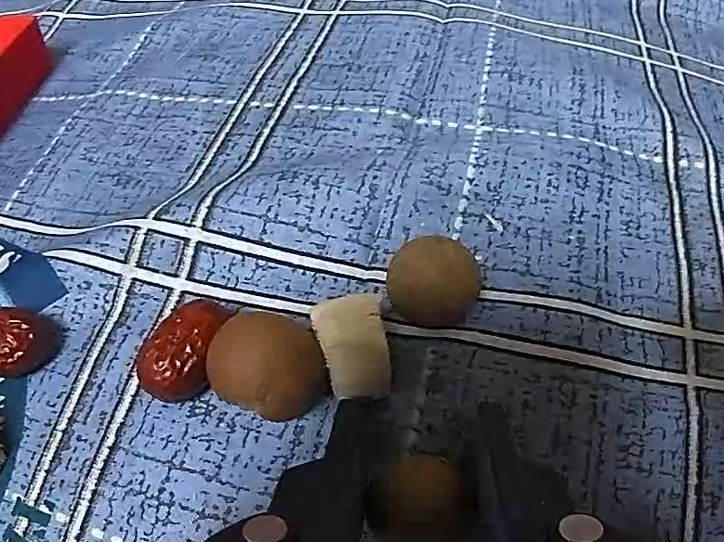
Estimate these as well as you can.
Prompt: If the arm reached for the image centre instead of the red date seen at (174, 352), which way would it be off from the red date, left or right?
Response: Right

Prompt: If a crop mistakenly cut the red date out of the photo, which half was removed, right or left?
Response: Left

